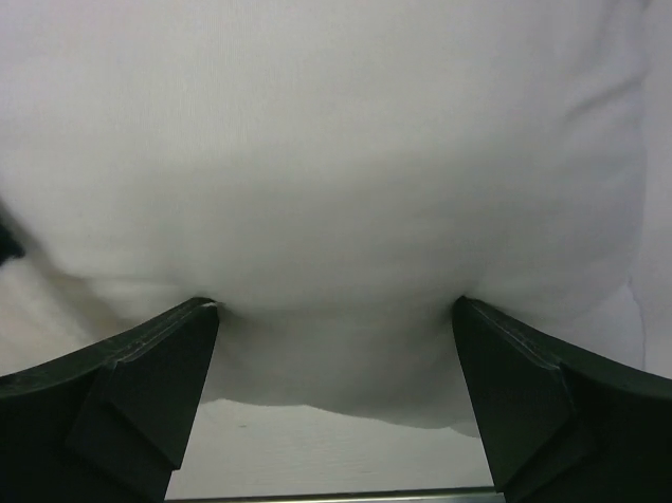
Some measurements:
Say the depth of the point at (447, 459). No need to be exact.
28cm.
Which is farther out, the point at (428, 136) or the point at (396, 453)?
The point at (396, 453).
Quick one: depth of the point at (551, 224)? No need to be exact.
13cm.
